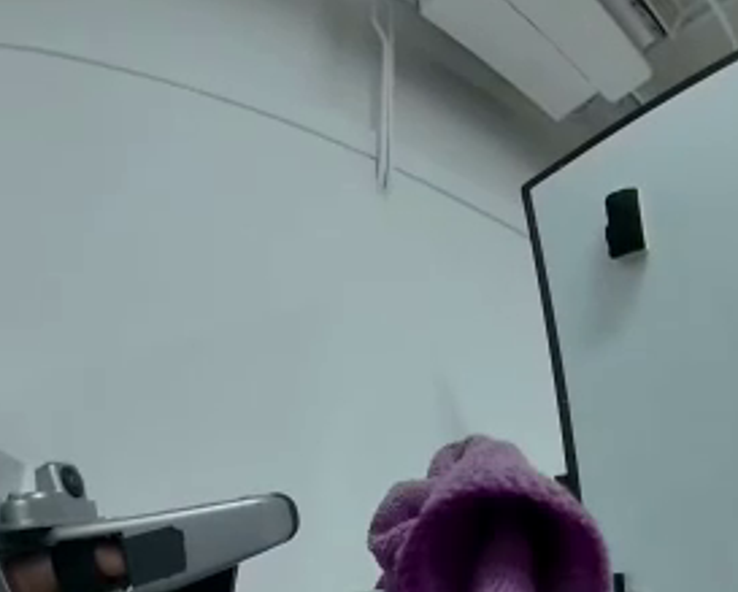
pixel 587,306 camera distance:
579mm
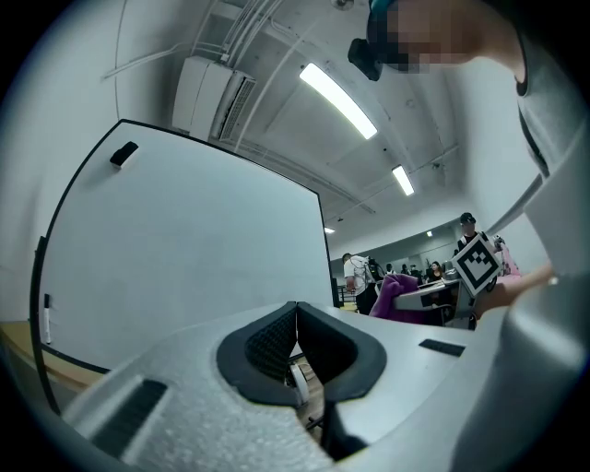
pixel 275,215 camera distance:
619mm
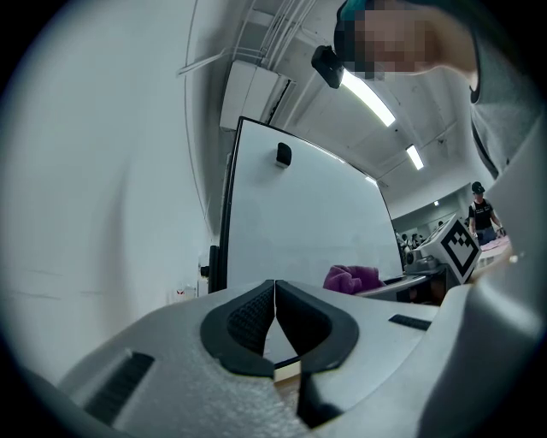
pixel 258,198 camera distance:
373mm
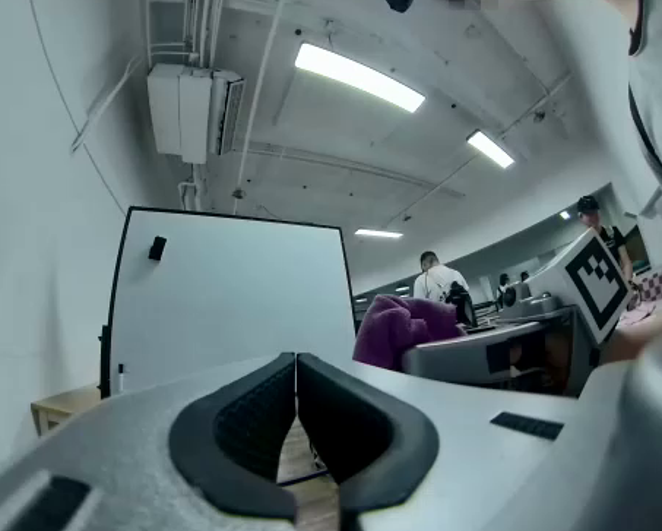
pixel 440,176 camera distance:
3827mm
